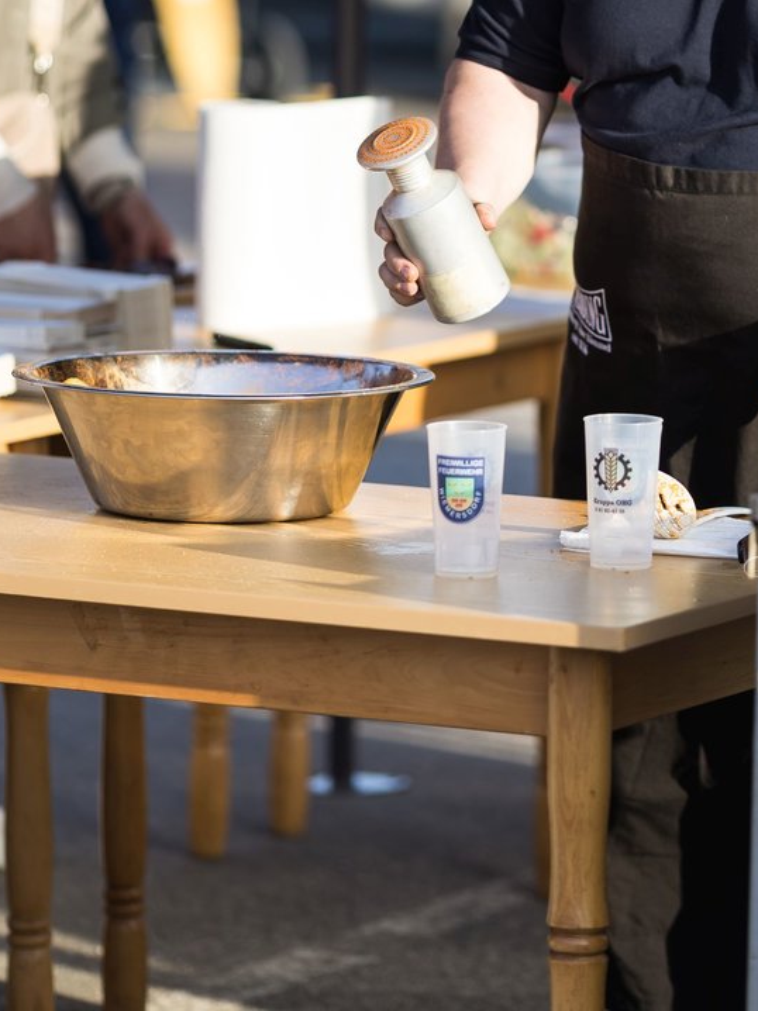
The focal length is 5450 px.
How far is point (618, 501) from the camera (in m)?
5.609
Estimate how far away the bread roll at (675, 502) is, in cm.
588.7
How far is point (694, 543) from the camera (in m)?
5.816
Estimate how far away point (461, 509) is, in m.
5.539
